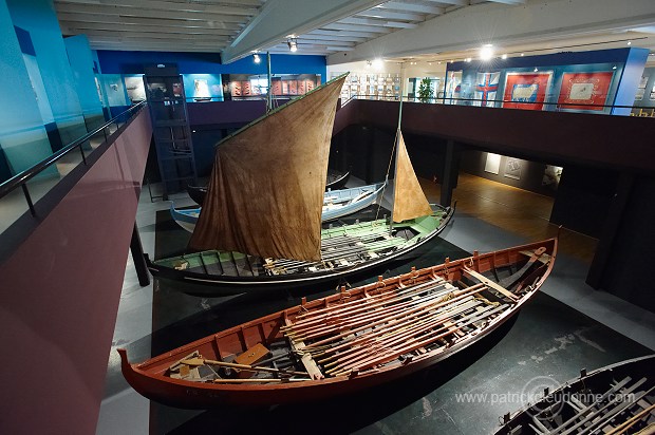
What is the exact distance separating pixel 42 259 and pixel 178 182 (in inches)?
669

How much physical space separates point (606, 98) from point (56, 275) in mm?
17468

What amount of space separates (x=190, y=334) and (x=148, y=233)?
22.7ft

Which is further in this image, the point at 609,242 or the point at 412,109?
the point at 412,109

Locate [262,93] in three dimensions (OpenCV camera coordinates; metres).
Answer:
(-4.14, -7.91, 21.17)

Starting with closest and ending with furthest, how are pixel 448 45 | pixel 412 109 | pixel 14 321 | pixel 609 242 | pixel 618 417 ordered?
pixel 14 321, pixel 618 417, pixel 609 242, pixel 448 45, pixel 412 109

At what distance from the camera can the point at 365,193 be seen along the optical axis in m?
15.0

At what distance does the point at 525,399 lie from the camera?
249 inches

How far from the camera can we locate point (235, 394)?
5.16 meters

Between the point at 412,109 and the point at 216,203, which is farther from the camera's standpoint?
the point at 412,109

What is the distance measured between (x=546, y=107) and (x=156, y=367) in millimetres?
17378

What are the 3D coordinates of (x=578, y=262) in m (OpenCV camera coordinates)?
(8.17, 1.46, 10.82)

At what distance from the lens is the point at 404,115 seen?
15.2 m

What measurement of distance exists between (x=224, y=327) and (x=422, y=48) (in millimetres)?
11853

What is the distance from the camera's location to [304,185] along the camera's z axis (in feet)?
24.7

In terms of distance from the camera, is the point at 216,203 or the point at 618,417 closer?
the point at 618,417

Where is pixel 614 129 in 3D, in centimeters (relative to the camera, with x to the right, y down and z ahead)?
(726, -223, 841)

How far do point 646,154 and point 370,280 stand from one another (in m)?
7.49

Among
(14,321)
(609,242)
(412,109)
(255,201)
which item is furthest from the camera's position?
(412,109)

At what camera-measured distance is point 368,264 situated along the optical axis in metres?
9.48

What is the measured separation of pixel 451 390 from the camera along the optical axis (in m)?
6.61

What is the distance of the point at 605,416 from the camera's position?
5.15m

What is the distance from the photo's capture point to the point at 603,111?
40.9 ft
